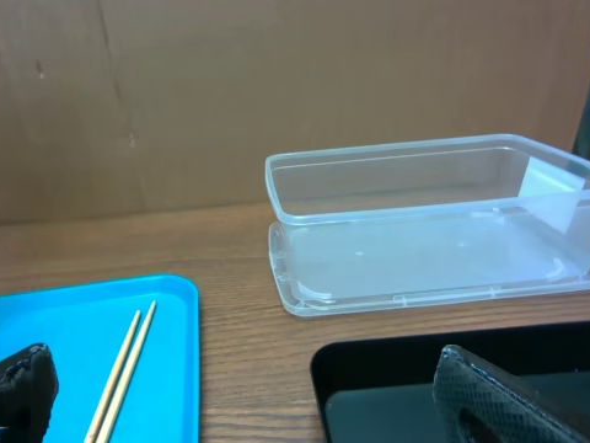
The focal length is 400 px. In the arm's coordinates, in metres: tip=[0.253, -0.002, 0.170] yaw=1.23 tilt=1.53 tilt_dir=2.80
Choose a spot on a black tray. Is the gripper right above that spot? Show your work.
Black tray: at (575, 358)
Where the gripper would land: below the image
Error right in the image ≈ 0.233 m
Error up in the image ≈ 0.150 m
Image right, in the arm's axes = (cos(yaw), sin(yaw)) = (cos(1.23), sin(1.23)) = (0.334, 0.942)
Image up, in the arm's axes = (-sin(yaw), cos(yaw)) = (-0.942, 0.334)
Move = error right * image right + error up * image up = 0.233 * (0.334, 0.942) + 0.150 * (-0.942, 0.334) = (-0.063, 0.270) m
Goal = tip + move = (0.253, -0.002) + (-0.063, 0.270) = (0.190, 0.268) m
Length of the move = sqrt((-0.063)^2 + 0.270^2) = 0.277 m
Lined up (within 0.02 m)? 0.277 >= 0.02, so no
